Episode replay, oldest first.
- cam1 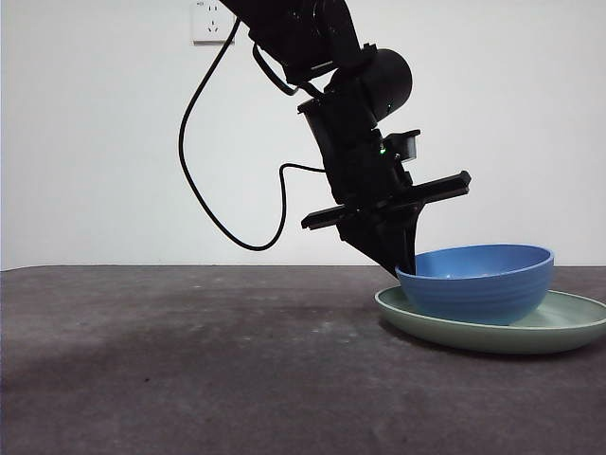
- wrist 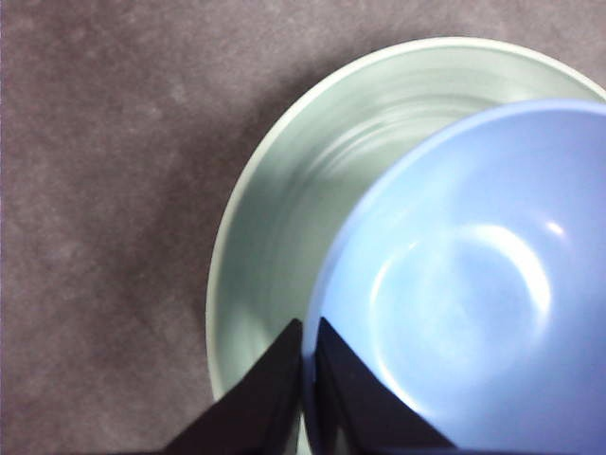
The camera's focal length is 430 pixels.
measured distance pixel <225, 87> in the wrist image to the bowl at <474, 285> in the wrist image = 123 mm
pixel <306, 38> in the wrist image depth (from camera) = 178 mm
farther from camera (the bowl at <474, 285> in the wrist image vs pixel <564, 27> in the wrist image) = pixel <564, 27> in the wrist image
